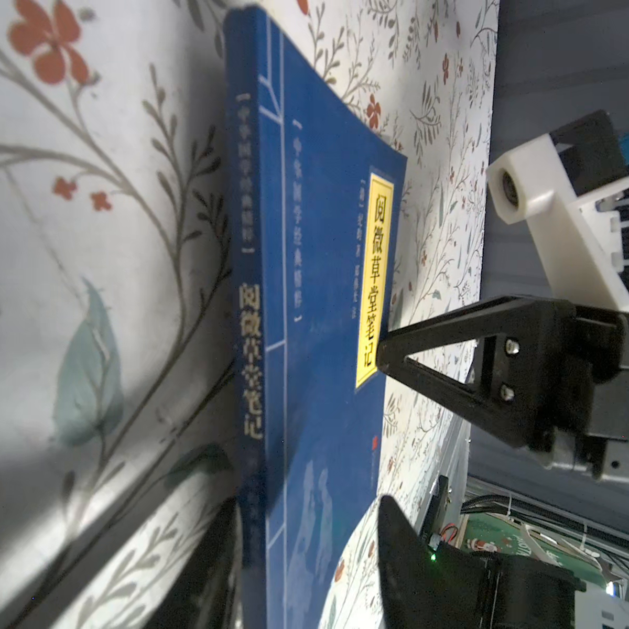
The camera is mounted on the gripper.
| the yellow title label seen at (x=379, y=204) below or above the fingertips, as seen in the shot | Above. |
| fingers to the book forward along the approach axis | 0.04 metres. |
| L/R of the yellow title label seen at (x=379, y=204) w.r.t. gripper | Right. |
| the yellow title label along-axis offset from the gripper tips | 0.10 metres. |
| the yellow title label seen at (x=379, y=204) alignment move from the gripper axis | 0.03 metres to the right, 0.06 metres up. |
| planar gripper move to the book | 0.00 metres to the right, 0.08 metres up. |
